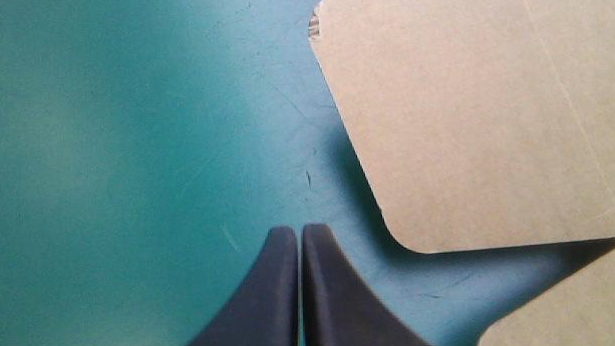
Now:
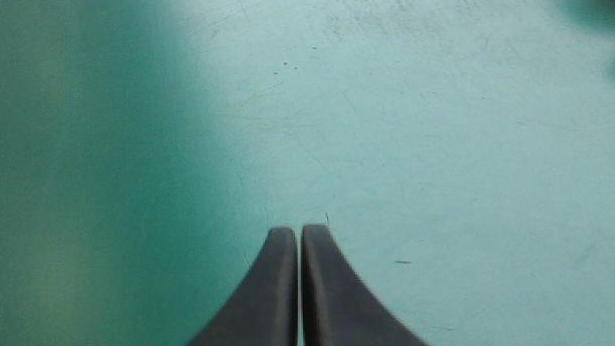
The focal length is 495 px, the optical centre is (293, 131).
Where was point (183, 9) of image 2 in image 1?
out of view
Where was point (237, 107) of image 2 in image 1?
[200, 41]
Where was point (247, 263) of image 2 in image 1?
[225, 233]
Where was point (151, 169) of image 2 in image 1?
[112, 126]
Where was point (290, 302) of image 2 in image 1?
on the gripper
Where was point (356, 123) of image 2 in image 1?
hidden
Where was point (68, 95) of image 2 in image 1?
[4, 32]
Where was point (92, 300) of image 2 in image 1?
[70, 280]
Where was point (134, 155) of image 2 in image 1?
[91, 109]
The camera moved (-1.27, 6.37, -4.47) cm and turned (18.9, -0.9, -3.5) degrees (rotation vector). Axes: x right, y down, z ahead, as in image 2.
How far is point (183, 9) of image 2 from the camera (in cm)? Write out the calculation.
Match in image 1: out of view, so can't triangulate
Estimated depth ≈ 46.2 cm
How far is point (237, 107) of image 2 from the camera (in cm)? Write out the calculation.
Match in image 1: (200, 41)
Lens distortion: small
Corrected for the turn = (200, 41) rotated by (-18.9, 0.9, 3.5) degrees = (209, 200)
Shift in y = 200 − 107 = 93 px
Pixels from centre = 200 − 131 = 69 px
Depth = (focal length × move down − pixels from centre × move ahead) ÷ shift = (495 × 6.37 − 69 × (-4.47)) ÷ 93 = (3153.15 − (-308.43)) ÷ 93 = 3461.58 ÷ 93 = 37.2 cm
